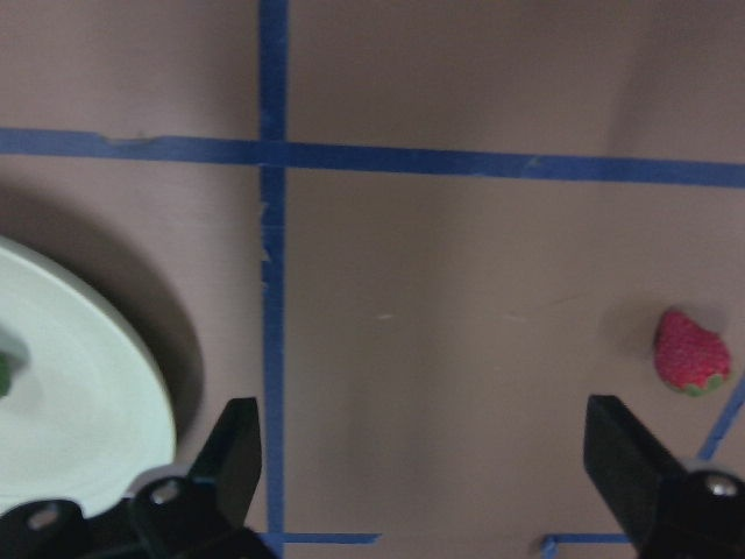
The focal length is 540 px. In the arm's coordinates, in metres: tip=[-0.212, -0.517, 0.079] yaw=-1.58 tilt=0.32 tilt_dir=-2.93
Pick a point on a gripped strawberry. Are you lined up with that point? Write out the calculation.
Gripped strawberry: at (692, 355)
Spot straight below the gripper: (397, 271)
Error right in the image ~ 0.125 m
Error up in the image ~ -0.036 m
Image right, in the arm's axes = (cos(yaw), sin(yaw)) = (cos(-1.58), sin(-1.58)) = (-0.009, -1.000)
Image up, in the arm's axes = (-sin(yaw), cos(yaw)) = (1.000, -0.009)
Move = error right * image right + error up * image up = 0.125 * (-0.009, -1.000) + (-0.036) * (1.000, -0.009) = (-0.037, -0.125) m
Target = tip + move = (-0.212, -0.517) + (-0.037, -0.125) = (-0.249, -0.642) m
Distance to move = sqrt((-0.037)**2 + (-0.125)**2) = 0.130 m
Lined up (within 0.02 m)? 0.130 >= 0.02, so no
